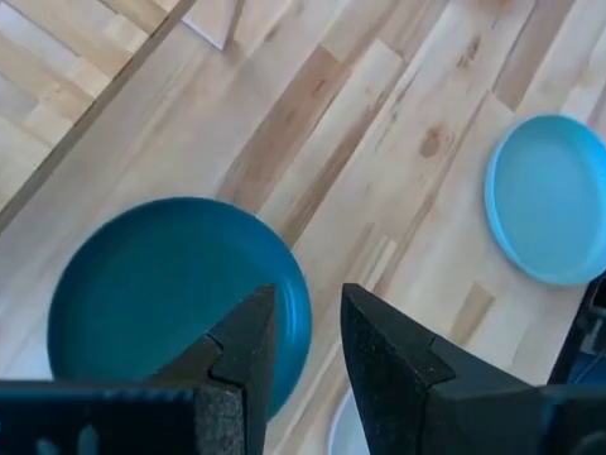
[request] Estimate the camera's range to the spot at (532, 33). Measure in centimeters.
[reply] 49.8
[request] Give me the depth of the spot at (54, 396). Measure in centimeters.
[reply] 3.3
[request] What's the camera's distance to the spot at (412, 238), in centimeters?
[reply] 41.6
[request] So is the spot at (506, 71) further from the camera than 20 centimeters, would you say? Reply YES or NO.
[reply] YES
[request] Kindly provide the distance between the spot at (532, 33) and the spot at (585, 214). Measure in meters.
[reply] 0.220
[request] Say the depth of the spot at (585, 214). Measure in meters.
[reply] 0.491
